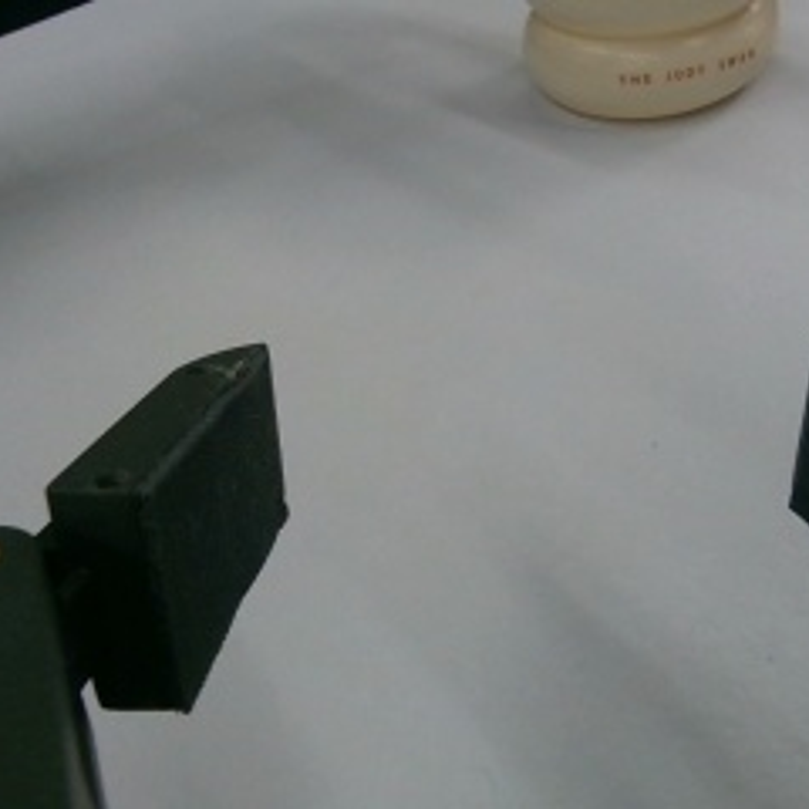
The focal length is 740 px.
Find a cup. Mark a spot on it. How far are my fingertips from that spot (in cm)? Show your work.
Where the fingertips would meet: at (545, 446), depth ≈ 11.2 cm
Cup: at (652, 65), depth ≈ 27.0 cm
Forward = object depth - fingertip depth = 27.0 - 11.2 = 15.8 cm
Right of the fingertips ≈ 5.2 cm
Down from the fingertips ≈ -13.2 cm
Distance = sqrt(forward^2 + right^2 + down^2) = sqrt(15.8^2 + 5.2^2 + (-13.2)^2) = 21.2 cm
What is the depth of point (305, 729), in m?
0.151
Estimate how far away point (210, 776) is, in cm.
14.8
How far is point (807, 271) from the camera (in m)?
0.221
